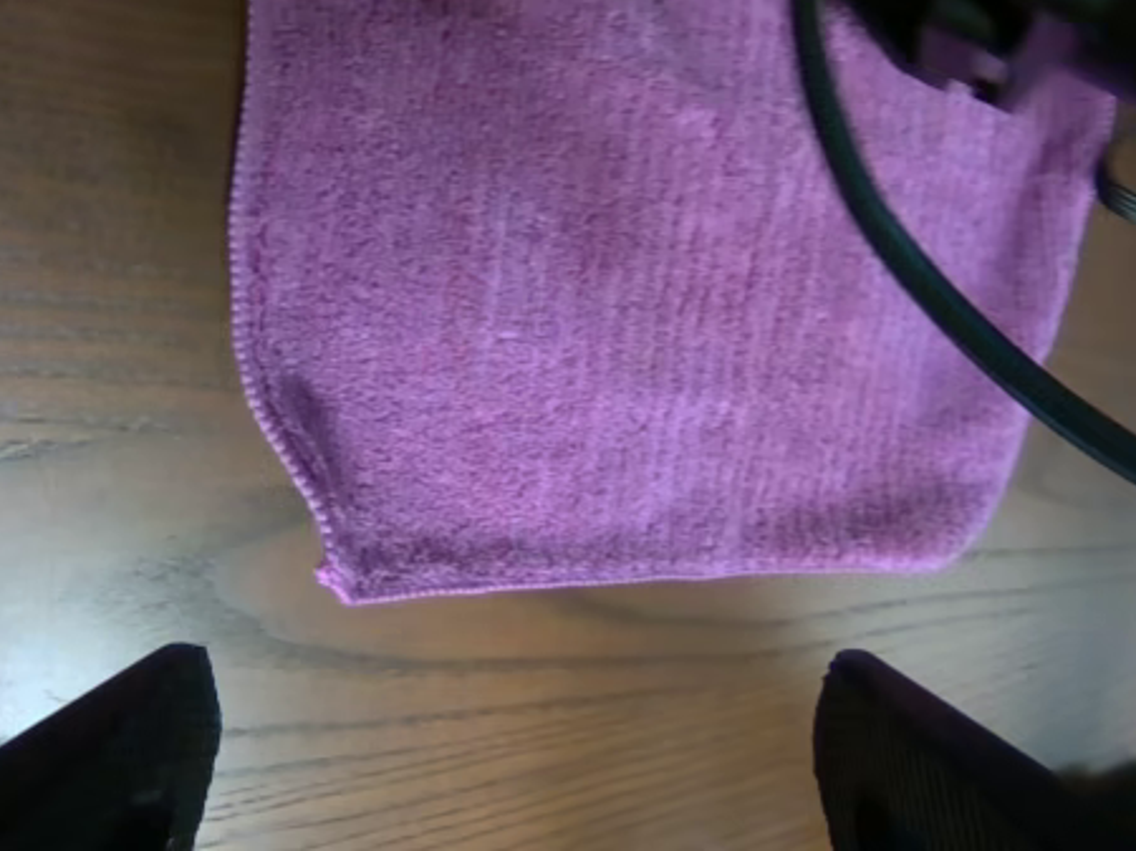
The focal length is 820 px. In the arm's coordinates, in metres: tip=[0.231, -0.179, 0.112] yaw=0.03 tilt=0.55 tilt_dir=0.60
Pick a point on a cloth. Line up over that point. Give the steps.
Cloth: at (607, 380)
Where the gripper would land: (287, 468)
Offset right in the picture ~ 0.096 m
Offset up in the picture ~ 0.014 m
Picture right, in the arm's axes = (cos(yaw), sin(yaw)) = (cos(0.03), sin(0.03)) = (1.000, 0.030)
Picture up, in the arm's axes = (-sin(yaw), cos(yaw)) = (-0.030, 1.000)
Move = offset right * picture right + offset up * picture up = 0.096 * (1.000, 0.030) + 0.014 * (-0.030, 1.000) = (0.096, 0.017) m
Goal = tip + move = (0.231, -0.179) + (0.096, 0.017) = (0.327, -0.162) m
Length of the move = sqrt(0.096**2 + 0.017**2) = 0.097 m
Lined up before the move (within 0.02 m)? 0.097 >= 0.02, so no
